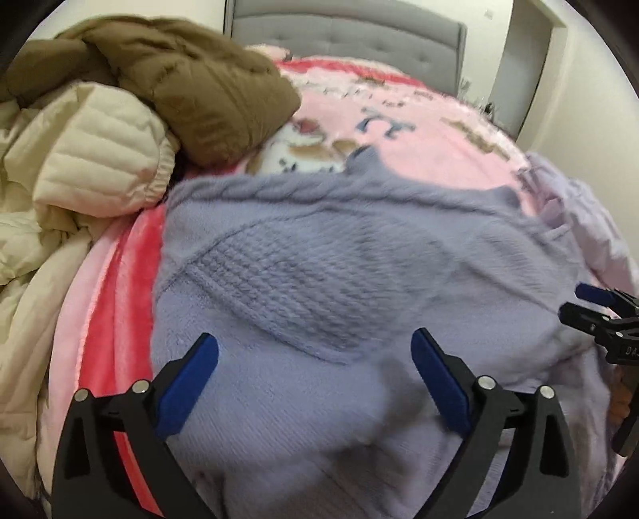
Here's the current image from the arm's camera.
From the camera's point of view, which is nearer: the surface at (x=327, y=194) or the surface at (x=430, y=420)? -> the surface at (x=430, y=420)
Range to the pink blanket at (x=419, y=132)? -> 0.432 m
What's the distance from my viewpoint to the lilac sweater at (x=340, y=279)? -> 0.139 m
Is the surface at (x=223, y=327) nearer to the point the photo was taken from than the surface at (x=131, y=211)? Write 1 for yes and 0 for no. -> 1
